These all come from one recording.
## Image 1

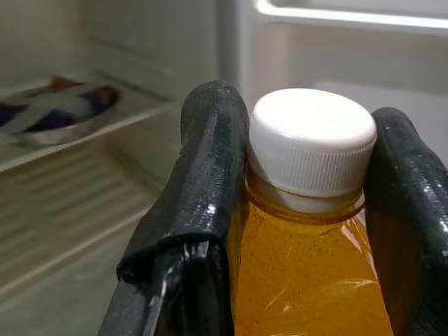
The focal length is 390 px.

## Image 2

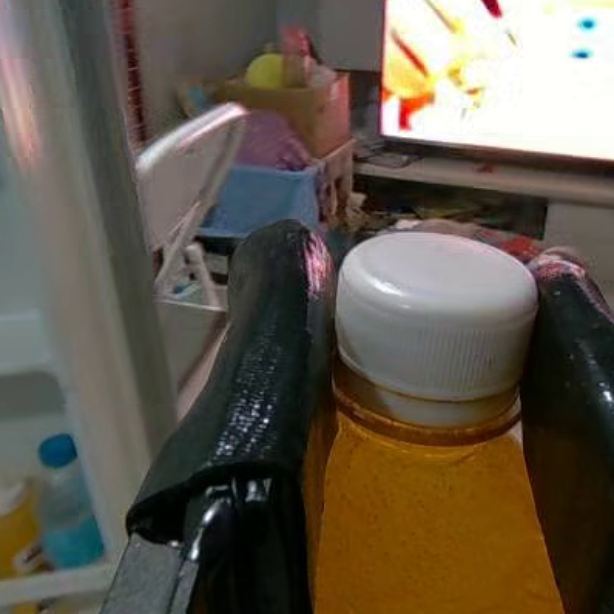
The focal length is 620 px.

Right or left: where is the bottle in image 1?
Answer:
right
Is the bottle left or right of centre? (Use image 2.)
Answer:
left
